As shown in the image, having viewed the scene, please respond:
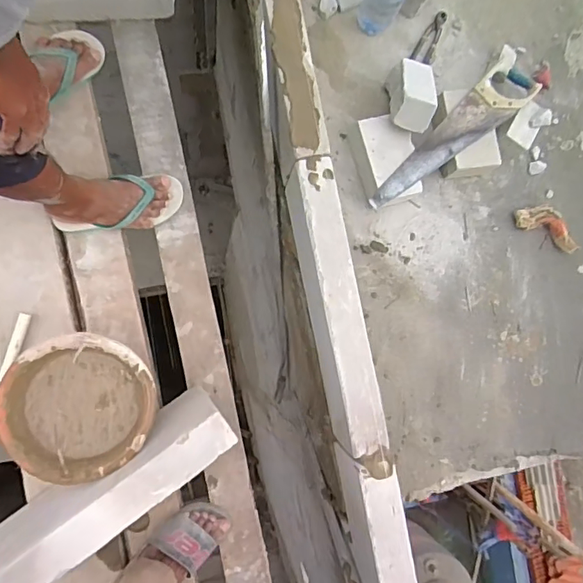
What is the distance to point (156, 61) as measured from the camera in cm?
108.8

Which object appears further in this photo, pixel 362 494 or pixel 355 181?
pixel 355 181

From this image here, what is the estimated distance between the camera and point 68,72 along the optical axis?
1.00 metres

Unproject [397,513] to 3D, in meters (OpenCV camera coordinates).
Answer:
(0.204, 0.428, 0.943)

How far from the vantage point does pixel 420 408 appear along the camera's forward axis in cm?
119.7

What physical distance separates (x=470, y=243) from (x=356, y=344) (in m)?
0.50

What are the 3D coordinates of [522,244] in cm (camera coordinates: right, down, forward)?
(59.7, -12.2, 126.6)

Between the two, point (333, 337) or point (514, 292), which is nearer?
point (333, 337)

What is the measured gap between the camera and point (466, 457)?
47.32 inches

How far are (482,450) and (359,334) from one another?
530 millimetres

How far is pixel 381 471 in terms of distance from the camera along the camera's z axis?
93.7cm

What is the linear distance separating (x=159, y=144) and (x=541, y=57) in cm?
104.9

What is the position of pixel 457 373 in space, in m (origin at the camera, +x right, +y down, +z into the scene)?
(0.412, 0.204, 1.213)

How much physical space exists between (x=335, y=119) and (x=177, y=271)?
552 mm

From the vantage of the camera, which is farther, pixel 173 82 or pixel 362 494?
pixel 173 82

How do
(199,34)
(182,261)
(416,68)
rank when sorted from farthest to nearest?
(199,34), (416,68), (182,261)

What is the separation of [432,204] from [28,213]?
936 millimetres

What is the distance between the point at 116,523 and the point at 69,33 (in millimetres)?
988

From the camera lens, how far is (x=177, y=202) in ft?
3.55

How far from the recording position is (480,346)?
1224 mm

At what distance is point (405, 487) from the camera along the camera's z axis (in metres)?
1.20

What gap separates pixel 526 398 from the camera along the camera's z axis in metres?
1.25

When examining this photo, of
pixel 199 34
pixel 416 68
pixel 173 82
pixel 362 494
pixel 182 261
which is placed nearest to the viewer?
pixel 362 494
